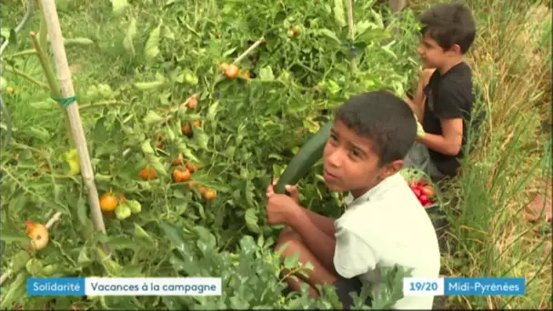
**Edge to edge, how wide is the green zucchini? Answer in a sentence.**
A gripper closing on the green zucchini needs an opening of about 0.06 m.

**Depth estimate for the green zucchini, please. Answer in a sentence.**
The distance between the lens and the green zucchini is 2.58 m.

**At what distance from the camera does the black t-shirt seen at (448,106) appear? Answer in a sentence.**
Along the camera's viewing axis, the black t-shirt seen at (448,106) is 2.98 m out.

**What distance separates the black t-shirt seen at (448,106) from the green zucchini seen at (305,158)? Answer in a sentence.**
The segment joining the black t-shirt seen at (448,106) and the green zucchini seen at (305,158) has a length of 0.69 m.

